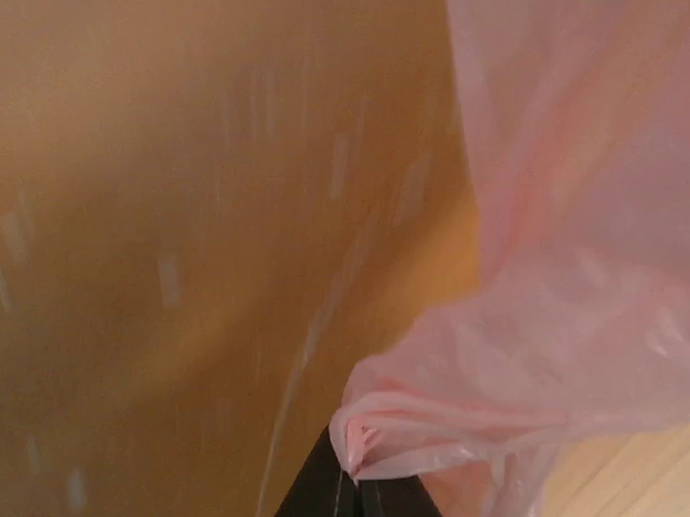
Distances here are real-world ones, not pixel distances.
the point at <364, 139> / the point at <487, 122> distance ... 4.3 cm
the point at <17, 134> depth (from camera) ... 19.1 cm
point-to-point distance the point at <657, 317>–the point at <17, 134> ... 23.6 cm
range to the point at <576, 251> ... 16.3 cm
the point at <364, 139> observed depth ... 16.9 cm
